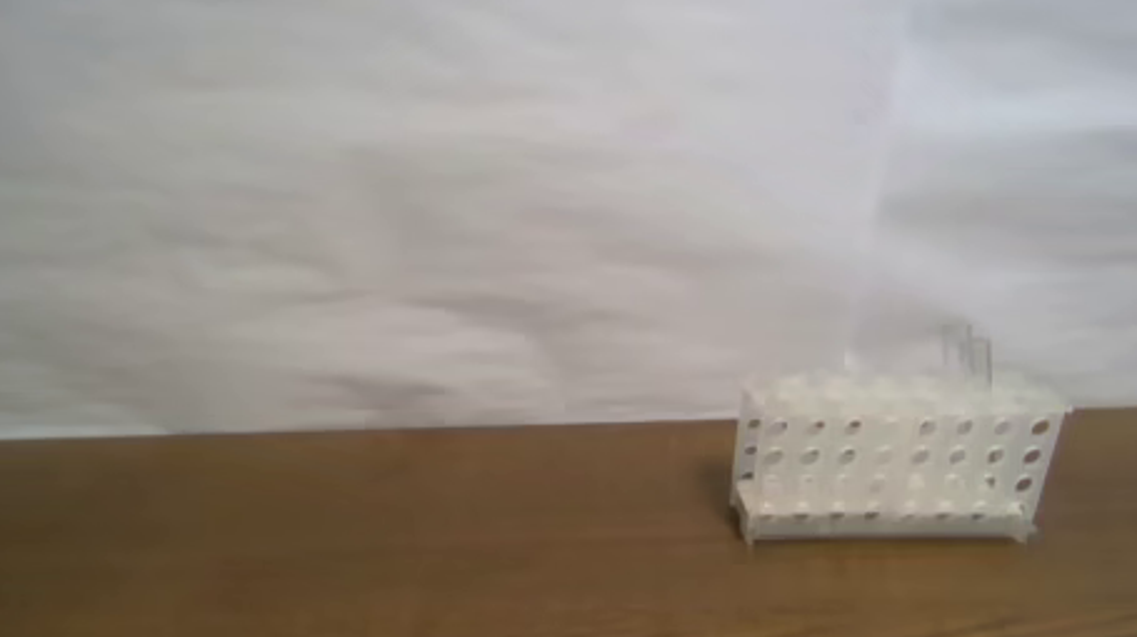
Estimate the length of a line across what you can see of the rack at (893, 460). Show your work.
Real size ~ 18.5 cm
Edges: (735, 432), (1060, 432)
Apparent size = 1060 - 735 = 325 px
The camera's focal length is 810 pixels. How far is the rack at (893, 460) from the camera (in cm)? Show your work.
Depth = focal length * real size / apparent size = 810 * 18.5 / 325 = 46.1 cm
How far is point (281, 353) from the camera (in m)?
0.640
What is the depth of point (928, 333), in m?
0.647
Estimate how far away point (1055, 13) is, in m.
0.552
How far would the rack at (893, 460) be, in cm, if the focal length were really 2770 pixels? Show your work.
Depth = focal length * real size / apparent size = 2770 * 18.5 / 325 = 157.7 cm
